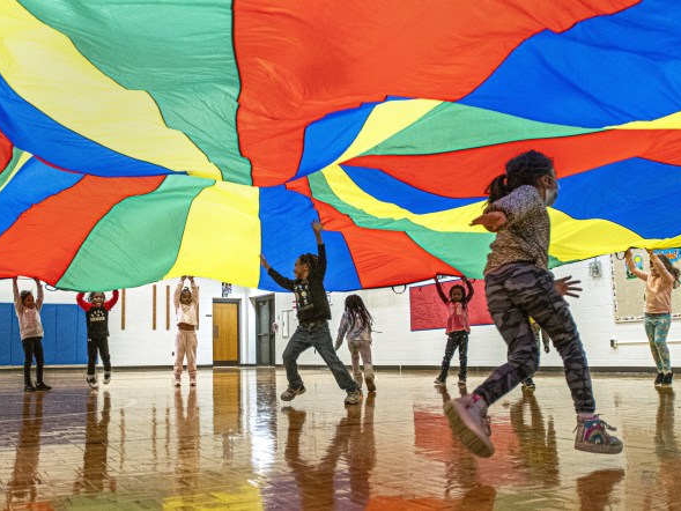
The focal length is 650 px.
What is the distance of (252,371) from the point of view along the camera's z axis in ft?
45.9

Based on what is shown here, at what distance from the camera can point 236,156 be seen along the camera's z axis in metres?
3.61

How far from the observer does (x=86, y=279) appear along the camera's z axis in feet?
19.8

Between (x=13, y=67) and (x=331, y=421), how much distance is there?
2.56m

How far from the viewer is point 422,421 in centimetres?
391

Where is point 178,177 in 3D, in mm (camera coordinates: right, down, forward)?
(-1128, -544, 4533)

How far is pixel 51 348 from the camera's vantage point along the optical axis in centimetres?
1641

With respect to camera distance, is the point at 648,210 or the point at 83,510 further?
the point at 648,210

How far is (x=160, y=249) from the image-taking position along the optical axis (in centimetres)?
569

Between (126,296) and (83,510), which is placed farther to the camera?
(126,296)

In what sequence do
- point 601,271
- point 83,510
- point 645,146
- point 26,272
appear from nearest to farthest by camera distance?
point 83,510 → point 645,146 → point 26,272 → point 601,271

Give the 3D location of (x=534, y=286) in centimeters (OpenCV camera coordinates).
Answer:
(68, 11, 226)

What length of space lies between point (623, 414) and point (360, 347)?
3327mm

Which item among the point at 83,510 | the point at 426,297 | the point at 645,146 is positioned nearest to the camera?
the point at 83,510

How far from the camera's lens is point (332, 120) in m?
3.31

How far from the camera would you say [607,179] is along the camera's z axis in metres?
4.52

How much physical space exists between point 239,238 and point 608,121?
3393 millimetres

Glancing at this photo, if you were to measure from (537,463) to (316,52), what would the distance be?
183 cm

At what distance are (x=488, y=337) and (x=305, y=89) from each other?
30.1 feet

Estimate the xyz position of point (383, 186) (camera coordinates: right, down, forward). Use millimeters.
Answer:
(305, -490, 4610)

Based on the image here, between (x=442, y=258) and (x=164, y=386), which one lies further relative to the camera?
(x=164, y=386)

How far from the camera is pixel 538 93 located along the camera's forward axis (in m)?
3.21

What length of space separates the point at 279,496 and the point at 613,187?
358cm
